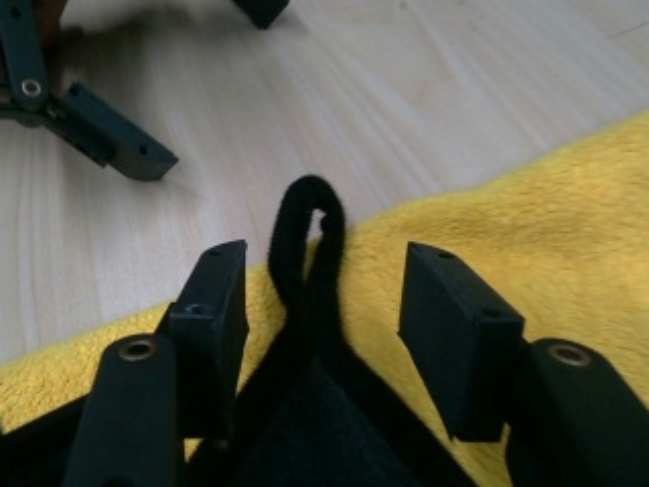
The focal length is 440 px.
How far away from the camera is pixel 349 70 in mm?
185

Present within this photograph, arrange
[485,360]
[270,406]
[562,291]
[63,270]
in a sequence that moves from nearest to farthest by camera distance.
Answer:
[485,360] < [270,406] < [562,291] < [63,270]

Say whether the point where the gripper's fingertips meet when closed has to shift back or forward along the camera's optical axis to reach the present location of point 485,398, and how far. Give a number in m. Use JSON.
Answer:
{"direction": "back", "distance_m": 0.040}

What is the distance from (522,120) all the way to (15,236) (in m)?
0.191

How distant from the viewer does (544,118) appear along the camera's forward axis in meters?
0.164

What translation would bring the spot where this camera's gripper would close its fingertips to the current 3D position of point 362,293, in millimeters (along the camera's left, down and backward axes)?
(-13, 5, -12)

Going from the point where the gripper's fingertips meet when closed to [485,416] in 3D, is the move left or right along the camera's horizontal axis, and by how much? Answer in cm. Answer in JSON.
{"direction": "right", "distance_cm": 2.8}

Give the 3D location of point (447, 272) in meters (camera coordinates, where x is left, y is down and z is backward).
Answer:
(-0.022, 0.005, -0.082)

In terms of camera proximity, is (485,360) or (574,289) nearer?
(485,360)

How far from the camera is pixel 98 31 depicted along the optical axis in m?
0.214

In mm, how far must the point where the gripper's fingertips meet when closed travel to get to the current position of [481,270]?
48

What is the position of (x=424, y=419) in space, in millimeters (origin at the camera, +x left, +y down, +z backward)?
(-24, 42, -108)

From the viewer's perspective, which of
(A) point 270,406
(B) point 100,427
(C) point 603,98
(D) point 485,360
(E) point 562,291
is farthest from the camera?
(C) point 603,98

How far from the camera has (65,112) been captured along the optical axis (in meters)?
0.132

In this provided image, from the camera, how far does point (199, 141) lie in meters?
0.172

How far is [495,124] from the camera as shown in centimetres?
16.4

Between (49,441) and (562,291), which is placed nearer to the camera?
(49,441)

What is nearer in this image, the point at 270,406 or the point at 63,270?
the point at 270,406

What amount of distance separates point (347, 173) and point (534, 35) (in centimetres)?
10.0

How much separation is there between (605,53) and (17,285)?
233 mm

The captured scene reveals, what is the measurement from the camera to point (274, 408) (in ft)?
0.336

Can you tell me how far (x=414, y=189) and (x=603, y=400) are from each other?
0.333 ft

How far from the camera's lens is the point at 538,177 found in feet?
0.433

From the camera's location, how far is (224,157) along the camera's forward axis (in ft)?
0.546

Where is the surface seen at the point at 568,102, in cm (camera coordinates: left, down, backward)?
(-8.7, -5.1, -16.7)

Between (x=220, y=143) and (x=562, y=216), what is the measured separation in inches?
4.68

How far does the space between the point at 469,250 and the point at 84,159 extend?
15.0 cm
